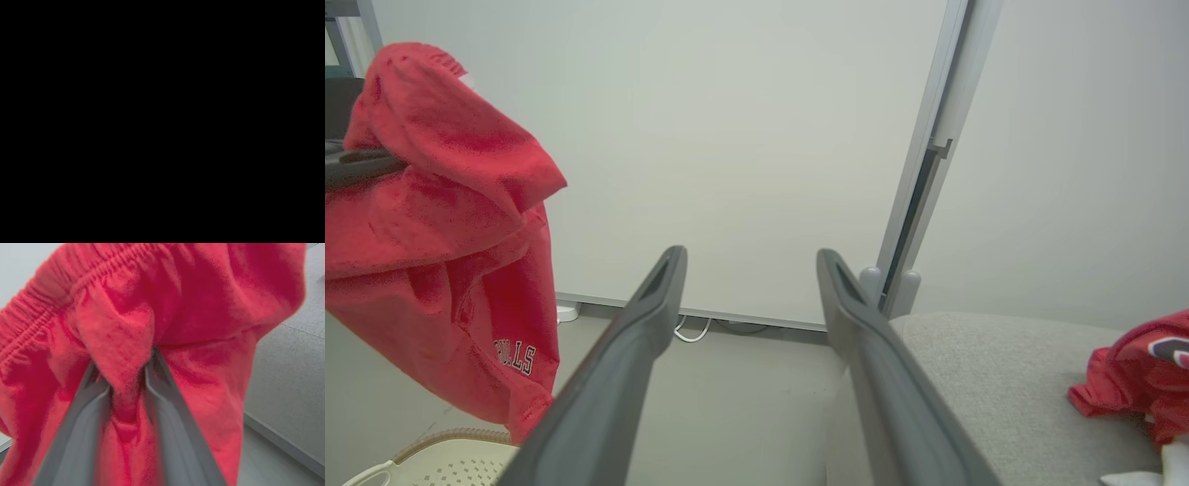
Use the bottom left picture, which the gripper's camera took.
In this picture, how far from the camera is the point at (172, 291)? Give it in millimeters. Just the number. 83
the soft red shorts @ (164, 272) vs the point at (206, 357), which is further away point at (206, 357)
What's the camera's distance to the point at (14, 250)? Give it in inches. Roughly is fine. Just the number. 16
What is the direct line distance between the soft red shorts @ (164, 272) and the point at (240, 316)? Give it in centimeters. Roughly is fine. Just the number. 3
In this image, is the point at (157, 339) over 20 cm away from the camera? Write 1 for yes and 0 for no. 0
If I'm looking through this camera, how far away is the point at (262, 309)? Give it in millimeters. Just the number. 93
